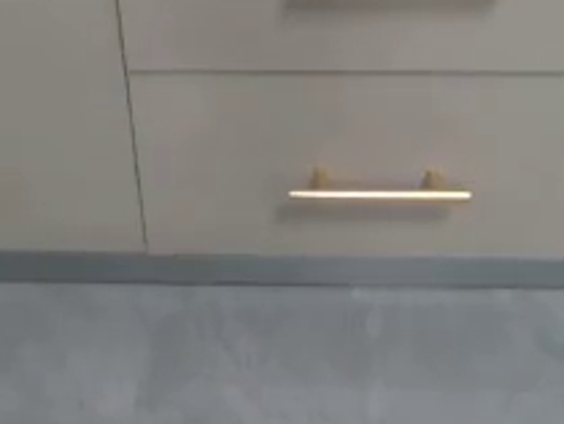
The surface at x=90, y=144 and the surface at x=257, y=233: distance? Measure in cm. 18.8
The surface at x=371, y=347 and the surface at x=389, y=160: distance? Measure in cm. 20.2
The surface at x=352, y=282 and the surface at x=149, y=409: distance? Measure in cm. 24.1
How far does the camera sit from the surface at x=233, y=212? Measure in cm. 82.2
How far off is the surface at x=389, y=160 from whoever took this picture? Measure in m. 0.773
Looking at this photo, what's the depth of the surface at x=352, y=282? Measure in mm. 924
